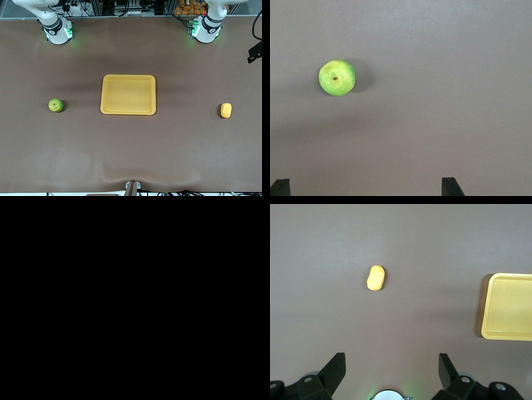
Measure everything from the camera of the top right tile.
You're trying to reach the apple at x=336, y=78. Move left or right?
left
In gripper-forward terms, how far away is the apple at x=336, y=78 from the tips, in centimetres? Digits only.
39
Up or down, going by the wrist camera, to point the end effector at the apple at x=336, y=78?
up
